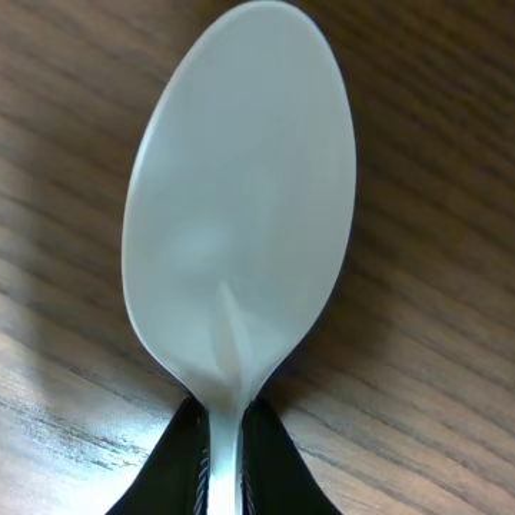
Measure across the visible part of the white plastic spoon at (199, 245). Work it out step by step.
Physical size ~ 3.9 cm
Opposite edges: (123, 227), (336, 280)
Size in the image = sqrt((336 - 123)**2 + (280 - 227)**2) = 219 px
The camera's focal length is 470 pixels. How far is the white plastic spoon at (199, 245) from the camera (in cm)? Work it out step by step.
Distance = focal length * physical size / size in the image = 470 * 3.9 / 219 = 8.4 cm
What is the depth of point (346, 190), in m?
0.079
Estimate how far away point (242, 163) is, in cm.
7.6
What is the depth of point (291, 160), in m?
0.076
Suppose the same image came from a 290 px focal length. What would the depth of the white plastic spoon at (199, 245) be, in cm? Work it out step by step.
Distance = focal length * physical size / size in the image = 290 * 3.9 / 219 = 5.2 cm
